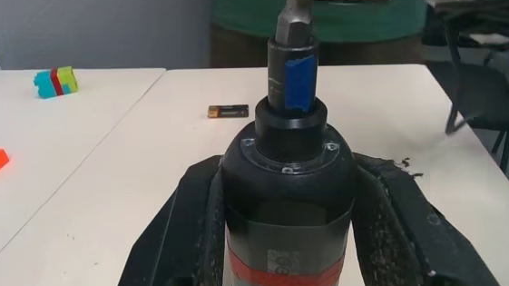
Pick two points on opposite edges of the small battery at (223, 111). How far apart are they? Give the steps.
Actual span ≈ 5.0 cm
Edge pixels: (208, 112), (248, 110)
Span in pixels = sqrt((248 - 208)^2 + (112 - 110)^2) = 40 px
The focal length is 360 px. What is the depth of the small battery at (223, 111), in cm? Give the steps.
Distance = focal length * actual span / span in pixels = 360 * 5.0 / 40 = 45.0 cm
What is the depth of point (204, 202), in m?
0.073
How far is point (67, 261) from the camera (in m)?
0.252
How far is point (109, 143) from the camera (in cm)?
39.5
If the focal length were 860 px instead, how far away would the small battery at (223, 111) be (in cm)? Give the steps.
Distance = focal length * actual span / span in pixels = 860 * 5.0 / 40 = 107.5 cm
